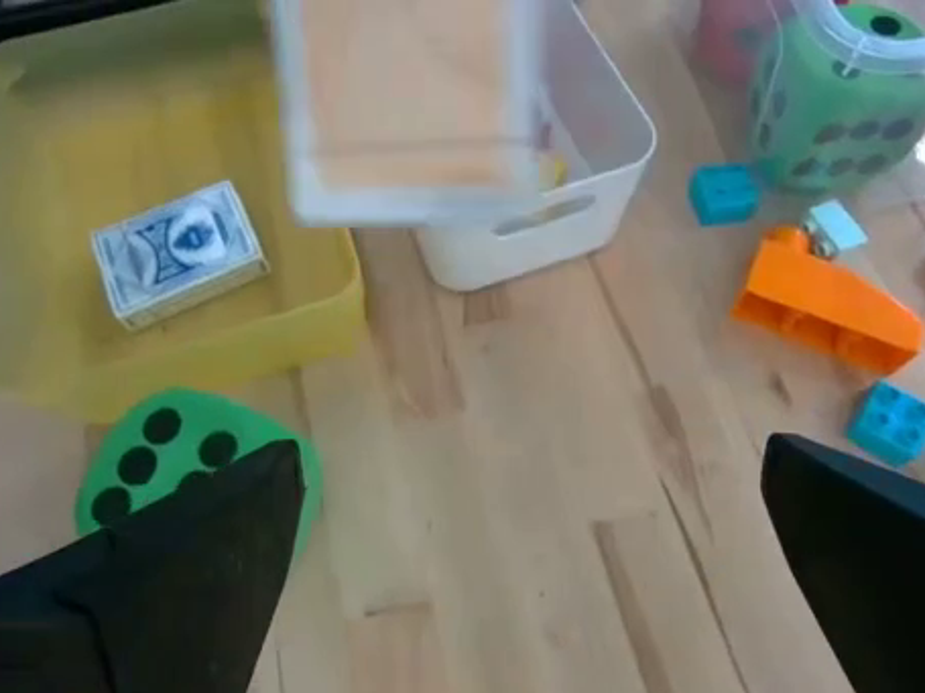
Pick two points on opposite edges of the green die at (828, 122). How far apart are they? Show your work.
True size ≈ 9.0 cm
Opposite edges: (753, 86), (901, 157)
Size in the image = √((901 − 753)² + (157 − 86)²) = 164 px
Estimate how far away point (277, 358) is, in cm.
36.4
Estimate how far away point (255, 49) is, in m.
0.47
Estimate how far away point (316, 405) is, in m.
0.37
